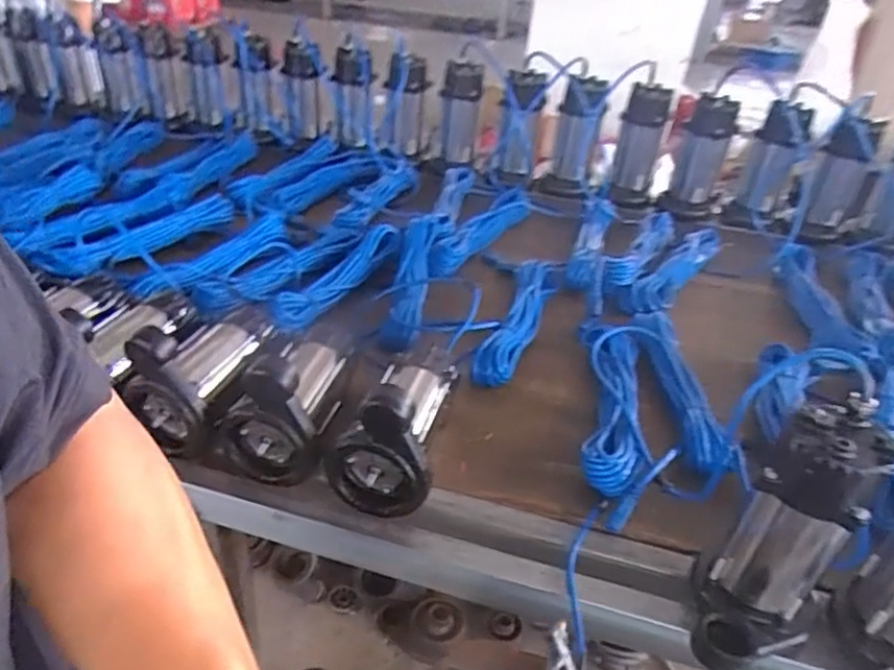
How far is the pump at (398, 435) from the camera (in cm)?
83.2
